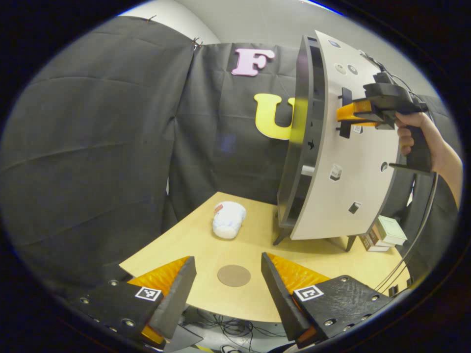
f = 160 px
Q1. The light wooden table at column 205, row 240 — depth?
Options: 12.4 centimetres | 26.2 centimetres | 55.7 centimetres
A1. 55.7 centimetres

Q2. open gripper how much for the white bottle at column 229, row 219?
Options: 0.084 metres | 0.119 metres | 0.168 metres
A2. 0.119 metres

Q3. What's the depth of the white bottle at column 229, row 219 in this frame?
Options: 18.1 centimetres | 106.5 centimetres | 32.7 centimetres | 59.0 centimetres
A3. 59.0 centimetres

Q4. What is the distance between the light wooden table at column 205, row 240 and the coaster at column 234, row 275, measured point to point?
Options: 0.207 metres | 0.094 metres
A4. 0.207 metres

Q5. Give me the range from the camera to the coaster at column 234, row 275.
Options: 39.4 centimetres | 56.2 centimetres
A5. 39.4 centimetres

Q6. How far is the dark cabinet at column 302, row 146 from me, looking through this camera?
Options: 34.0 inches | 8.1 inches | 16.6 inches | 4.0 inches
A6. 16.6 inches

